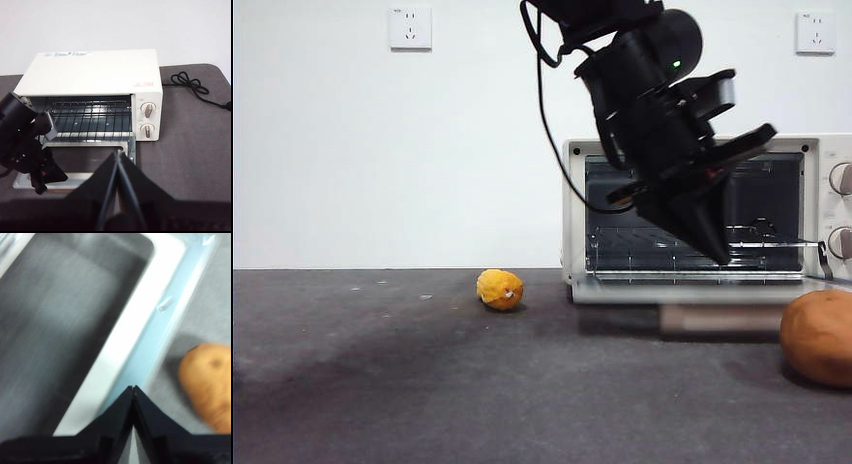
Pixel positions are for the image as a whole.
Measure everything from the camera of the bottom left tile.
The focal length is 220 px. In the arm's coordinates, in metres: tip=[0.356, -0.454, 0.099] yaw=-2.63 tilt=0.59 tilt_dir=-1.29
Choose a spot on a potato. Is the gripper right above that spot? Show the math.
Potato: pixel (228, 389)
Going straight down, the gripper lands at: (121, 399)
Offset right in the image ≈ 0.081 m
Offset up in the image ≈ 0.008 m
Image right, in the arm's axes = (cos(yaw), sin(yaw)) = (cos(-2.63), sin(-2.63)) = (-0.872, -0.490)
Image up, in the arm's axes = (-sin(yaw), cos(yaw)) = (0.490, -0.872)
Move = offset right × image right + offset up × image up = 0.081 × (-0.872, -0.490) + 0.008 × (0.490, -0.872) = (-0.067, -0.047) m
Target = tip + move = (0.356, -0.454) + (-0.067, -0.047) = (0.289, -0.501) m
Length of the move = √((-0.067)² + (-0.047)²) = 0.082 m
Lined up (within 0.02 m)? 0.082 ≥ 0.02, so no
